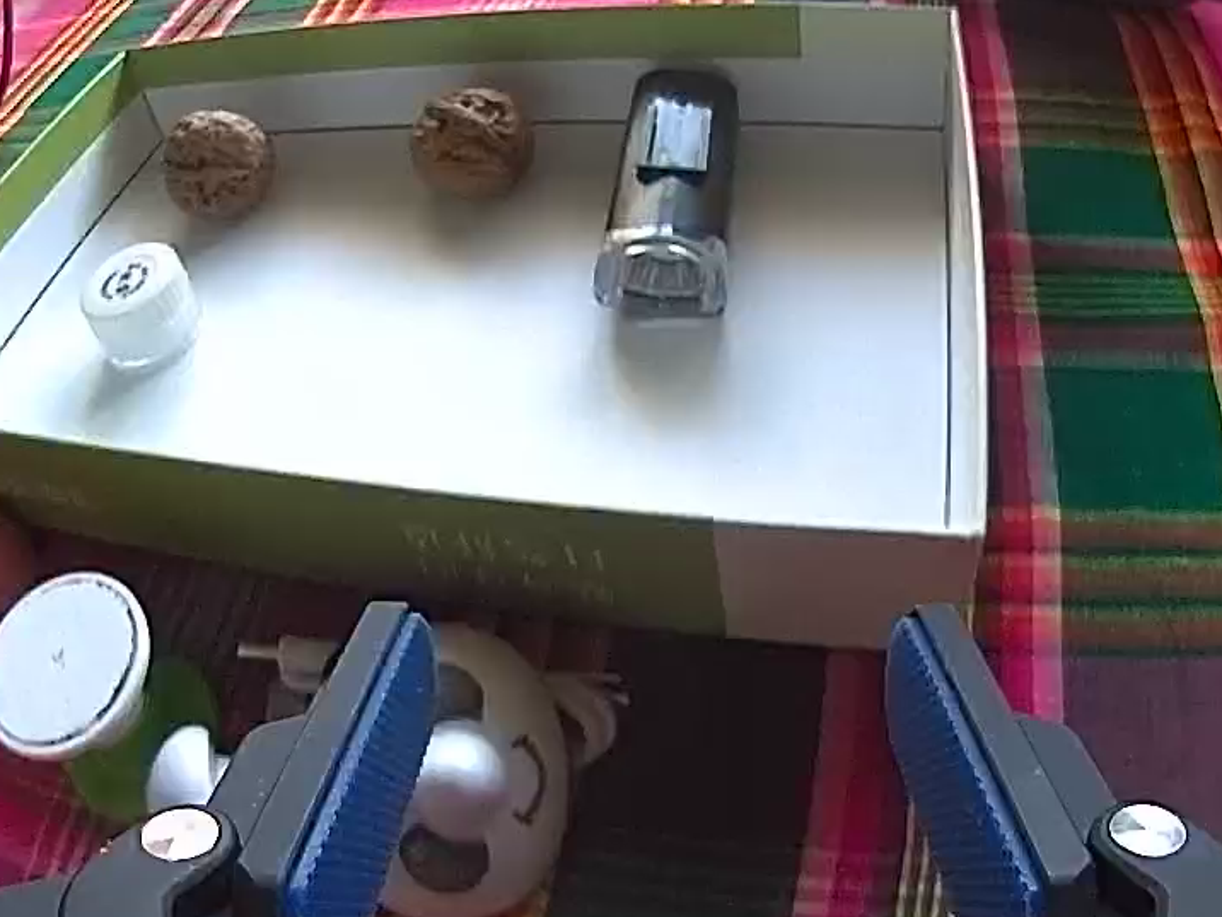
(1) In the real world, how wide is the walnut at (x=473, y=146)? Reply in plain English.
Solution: To grasp the walnut at (x=473, y=146), the gripper must open about 30 mm.
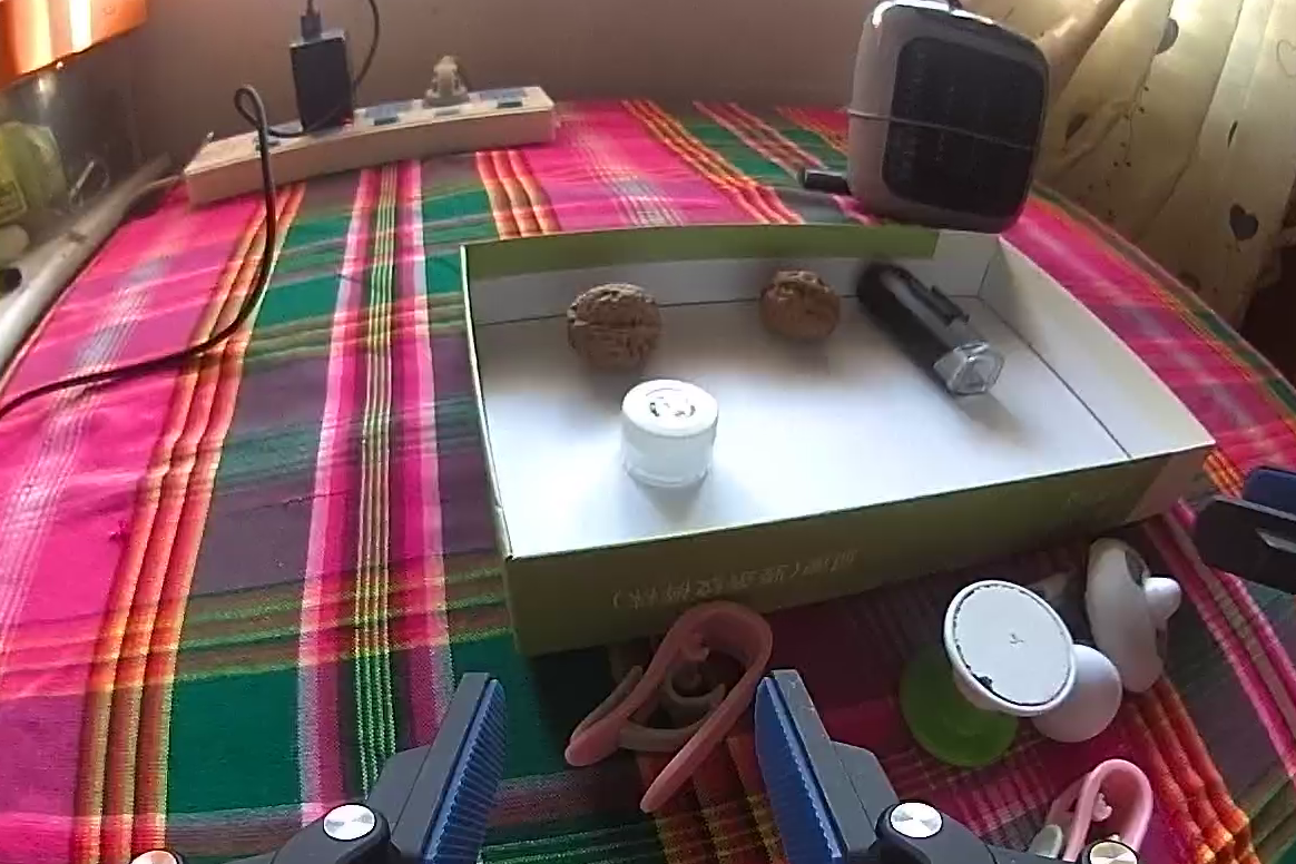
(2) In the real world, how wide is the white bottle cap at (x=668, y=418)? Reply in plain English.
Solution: To grasp the white bottle cap at (x=668, y=418), the gripper must open about 25 mm.
